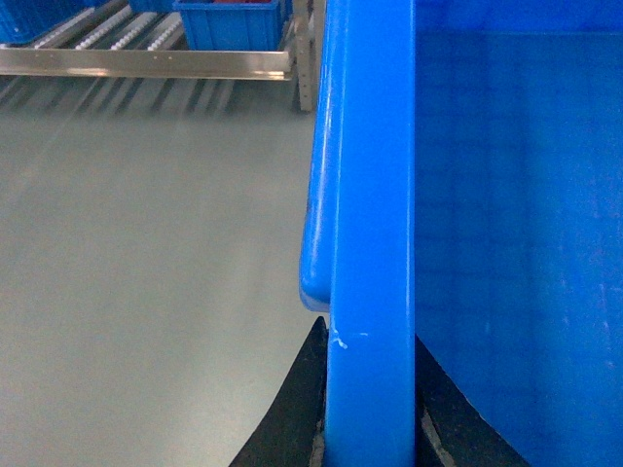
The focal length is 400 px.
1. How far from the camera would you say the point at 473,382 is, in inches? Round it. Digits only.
8
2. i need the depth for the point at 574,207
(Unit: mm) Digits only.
237
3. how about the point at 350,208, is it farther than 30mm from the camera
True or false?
true
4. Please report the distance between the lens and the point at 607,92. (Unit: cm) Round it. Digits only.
26
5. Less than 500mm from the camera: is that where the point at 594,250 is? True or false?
true
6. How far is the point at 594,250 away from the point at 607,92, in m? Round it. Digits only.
0.12
